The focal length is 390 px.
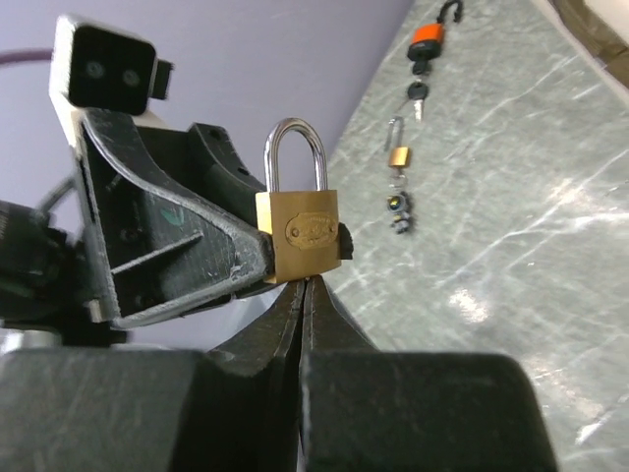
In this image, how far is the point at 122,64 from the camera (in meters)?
0.20

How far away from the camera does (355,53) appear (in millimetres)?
631

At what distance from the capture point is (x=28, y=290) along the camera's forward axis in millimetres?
215

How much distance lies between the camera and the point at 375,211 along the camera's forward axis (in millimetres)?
566

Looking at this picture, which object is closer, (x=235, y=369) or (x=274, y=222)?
(x=235, y=369)

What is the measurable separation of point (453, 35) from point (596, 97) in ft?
0.72

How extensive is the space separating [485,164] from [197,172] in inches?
13.96

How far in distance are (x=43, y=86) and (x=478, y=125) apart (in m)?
0.53

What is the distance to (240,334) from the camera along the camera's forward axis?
89mm

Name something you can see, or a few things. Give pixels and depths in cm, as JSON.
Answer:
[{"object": "orange padlock", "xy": [428, 37], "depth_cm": 52.7}, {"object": "small brass padlock", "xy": [398, 155], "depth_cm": 53.7}]

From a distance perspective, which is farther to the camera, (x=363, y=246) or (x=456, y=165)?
(x=363, y=246)

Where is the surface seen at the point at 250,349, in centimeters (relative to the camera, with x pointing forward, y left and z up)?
(7.7, 1.4, -2.3)

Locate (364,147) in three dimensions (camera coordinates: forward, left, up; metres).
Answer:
(0.613, -0.067, 0.136)

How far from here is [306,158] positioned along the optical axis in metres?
0.69

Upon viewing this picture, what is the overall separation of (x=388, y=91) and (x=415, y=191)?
0.18 m

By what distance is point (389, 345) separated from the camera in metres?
0.50

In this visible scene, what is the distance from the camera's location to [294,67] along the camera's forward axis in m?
0.60

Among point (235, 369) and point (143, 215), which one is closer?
point (235, 369)
